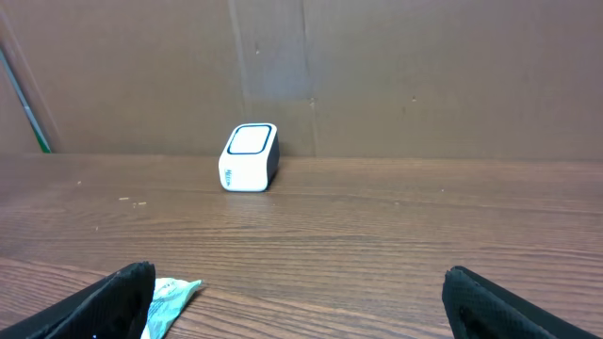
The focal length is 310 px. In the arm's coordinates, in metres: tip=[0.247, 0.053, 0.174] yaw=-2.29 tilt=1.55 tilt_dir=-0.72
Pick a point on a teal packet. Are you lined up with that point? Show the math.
Teal packet: at (172, 293)
Spot straight below the gripper: below the image
Error right in the image ≈ -0.155 m
Error up in the image ≈ 0.166 m
Image right, in the arm's axes = (cos(yaw), sin(yaw)) = (cos(-2.29), sin(-2.29)) = (-0.659, -0.752)
Image up, in the arm's axes = (-sin(yaw), cos(yaw)) = (0.752, -0.659)
Move = error right * image right + error up * image up = -0.155 * (-0.659, -0.752) + 0.166 * (0.752, -0.659) = (0.227, 0.007) m
Goal = tip + move = (0.247, 0.053) + (0.227, 0.007) = (0.474, 0.060) m
Distance to move = sqrt(0.227^2 + 0.007^2) = 0.227 m
Lined up (within 0.02 m)? 0.227 >= 0.02, so no
